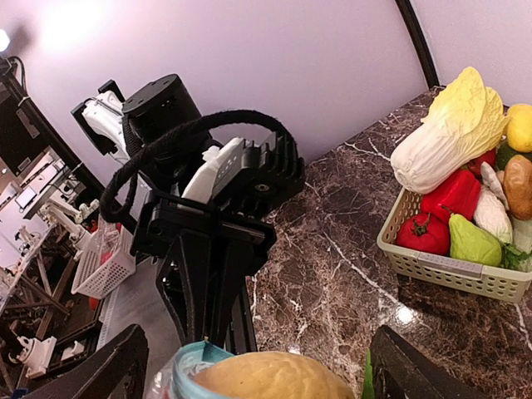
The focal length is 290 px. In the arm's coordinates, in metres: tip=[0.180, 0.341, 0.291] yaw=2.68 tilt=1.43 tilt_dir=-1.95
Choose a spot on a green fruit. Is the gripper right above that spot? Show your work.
Green fruit: pixel (474, 244)
Where the gripper would land: (265, 348)
Error right in the picture ~ 0.164 m
Error up in the picture ~ 0.141 m
Picture right, in the arm's axes = (cos(yaw), sin(yaw)) = (cos(2.68), sin(2.68)) = (-0.895, 0.445)
Picture up, in the arm's axes = (-sin(yaw), cos(yaw)) = (-0.445, -0.895)
Move = error right * picture right + error up * picture up = 0.164 * (-0.895, 0.445) + 0.141 * (-0.445, -0.895) = (-0.210, -0.053) m
Target = tip + move = (0.180, 0.341) + (-0.210, -0.053) = (-0.030, 0.288) m
Distance to move = sqrt((-0.210)**2 + (-0.053)**2) = 0.217 m
Lined up (within 0.02 m)? 0.217 >= 0.02, so no
